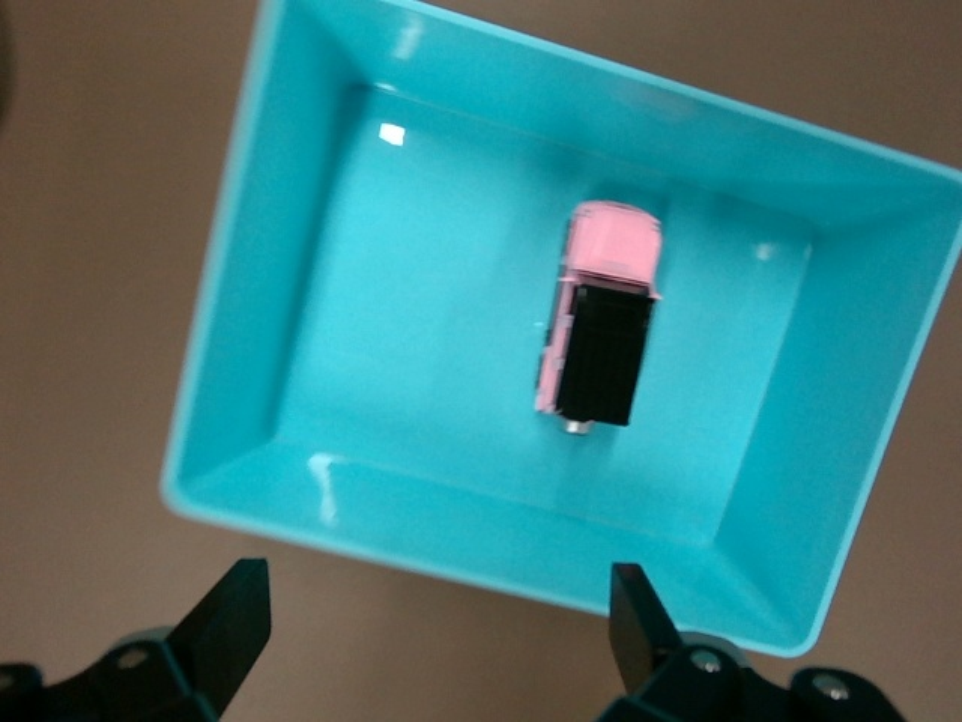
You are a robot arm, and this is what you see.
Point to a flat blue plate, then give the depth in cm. not in view
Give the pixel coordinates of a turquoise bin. (226, 316)
